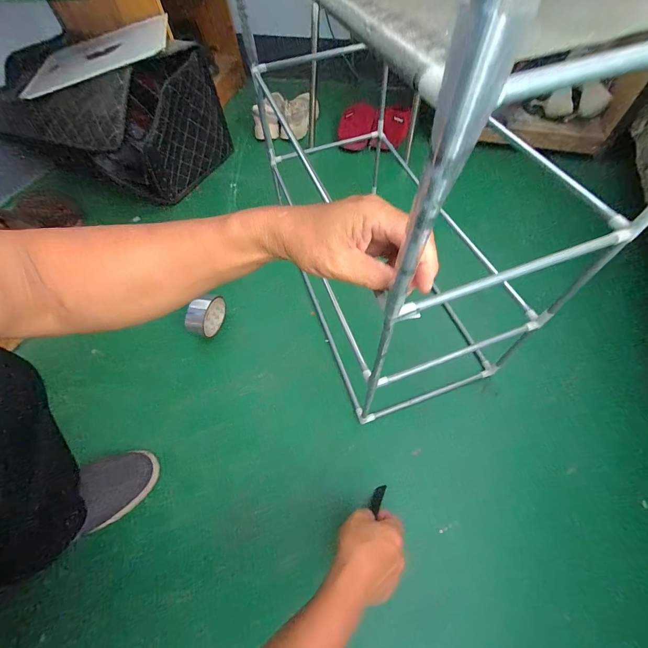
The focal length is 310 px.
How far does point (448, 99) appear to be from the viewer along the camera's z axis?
0.137 m

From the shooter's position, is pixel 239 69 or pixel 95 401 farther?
pixel 239 69

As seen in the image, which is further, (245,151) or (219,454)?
(245,151)

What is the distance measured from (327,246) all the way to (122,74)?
84.6 cm

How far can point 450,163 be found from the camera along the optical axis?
15.4cm

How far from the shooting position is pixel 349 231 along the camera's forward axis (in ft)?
0.788

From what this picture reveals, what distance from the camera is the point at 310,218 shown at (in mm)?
254

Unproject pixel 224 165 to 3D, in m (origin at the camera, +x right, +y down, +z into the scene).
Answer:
(-0.348, -0.555, 1.078)

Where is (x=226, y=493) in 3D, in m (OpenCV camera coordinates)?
(-0.166, 0.289, 0.524)

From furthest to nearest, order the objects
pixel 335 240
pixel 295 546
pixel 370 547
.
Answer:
pixel 295 546, pixel 370 547, pixel 335 240

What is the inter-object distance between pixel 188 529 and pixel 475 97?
2.121 feet

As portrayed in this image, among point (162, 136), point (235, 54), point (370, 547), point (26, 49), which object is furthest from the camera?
point (235, 54)

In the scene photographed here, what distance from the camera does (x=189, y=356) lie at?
694mm

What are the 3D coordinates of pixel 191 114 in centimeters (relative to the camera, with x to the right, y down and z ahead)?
(-37.0, -58.6, 86.0)

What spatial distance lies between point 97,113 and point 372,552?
1.061 meters

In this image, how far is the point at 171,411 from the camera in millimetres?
627

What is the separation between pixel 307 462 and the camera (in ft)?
1.795

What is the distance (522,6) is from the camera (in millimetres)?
109

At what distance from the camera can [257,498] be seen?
0.519 metres

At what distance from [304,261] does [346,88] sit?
1.272 meters

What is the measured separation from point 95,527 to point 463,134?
0.696m

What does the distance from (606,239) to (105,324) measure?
503 millimetres

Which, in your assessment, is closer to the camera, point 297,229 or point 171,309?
point 297,229
